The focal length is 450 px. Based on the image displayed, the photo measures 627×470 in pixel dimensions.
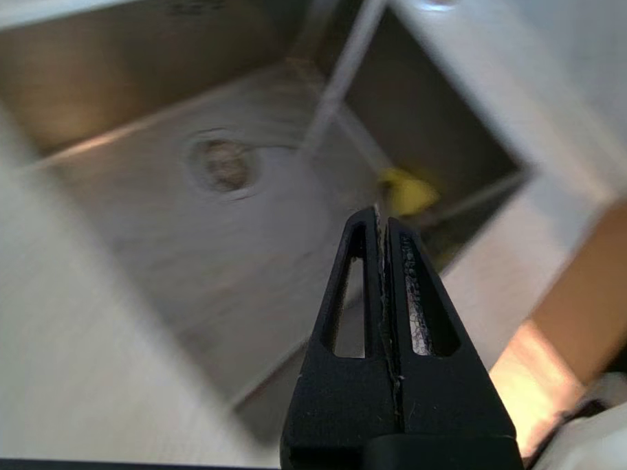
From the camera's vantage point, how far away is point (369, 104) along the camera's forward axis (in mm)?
741

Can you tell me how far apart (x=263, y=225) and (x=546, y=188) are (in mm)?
400

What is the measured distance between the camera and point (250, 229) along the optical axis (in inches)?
25.43

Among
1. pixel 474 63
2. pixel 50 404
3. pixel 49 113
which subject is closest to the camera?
pixel 50 404

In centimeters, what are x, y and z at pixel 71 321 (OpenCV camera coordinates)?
(-17.0, 6.1, 31.9)

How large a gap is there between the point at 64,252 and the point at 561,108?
652 mm

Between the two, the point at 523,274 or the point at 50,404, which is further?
the point at 523,274

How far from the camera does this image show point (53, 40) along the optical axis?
1.412 ft

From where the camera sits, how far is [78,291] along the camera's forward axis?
329 millimetres

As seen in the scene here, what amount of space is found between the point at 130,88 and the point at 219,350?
33.1 centimetres

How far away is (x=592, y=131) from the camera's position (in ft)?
2.053

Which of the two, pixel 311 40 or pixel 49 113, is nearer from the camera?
pixel 49 113

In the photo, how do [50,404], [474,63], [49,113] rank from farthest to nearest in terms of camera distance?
[474,63] > [49,113] > [50,404]

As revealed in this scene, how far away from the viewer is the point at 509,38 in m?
0.658

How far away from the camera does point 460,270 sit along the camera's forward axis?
50.1 cm

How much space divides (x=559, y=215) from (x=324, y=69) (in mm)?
443

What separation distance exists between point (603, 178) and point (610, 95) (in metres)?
0.119

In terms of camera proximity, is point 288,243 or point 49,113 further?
point 288,243

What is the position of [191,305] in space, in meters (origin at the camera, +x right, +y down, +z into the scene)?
(-0.154, 0.089, 0.570)

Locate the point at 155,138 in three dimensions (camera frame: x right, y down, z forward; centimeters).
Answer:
(-21.9, -13.4, 63.4)

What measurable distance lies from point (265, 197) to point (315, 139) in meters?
0.154

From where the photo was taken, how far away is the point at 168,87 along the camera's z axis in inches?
22.58

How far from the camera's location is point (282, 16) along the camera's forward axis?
2.014 feet
